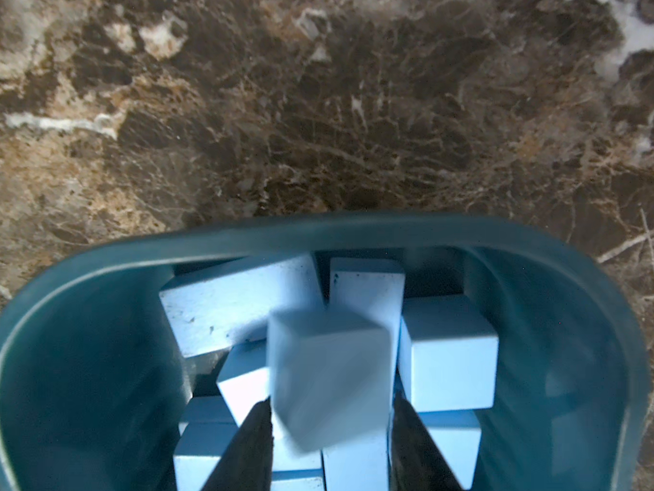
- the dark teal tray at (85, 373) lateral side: left
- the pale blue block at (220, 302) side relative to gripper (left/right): left
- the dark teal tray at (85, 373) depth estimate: 0.101m
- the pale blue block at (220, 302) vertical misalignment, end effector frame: up: 0.010m
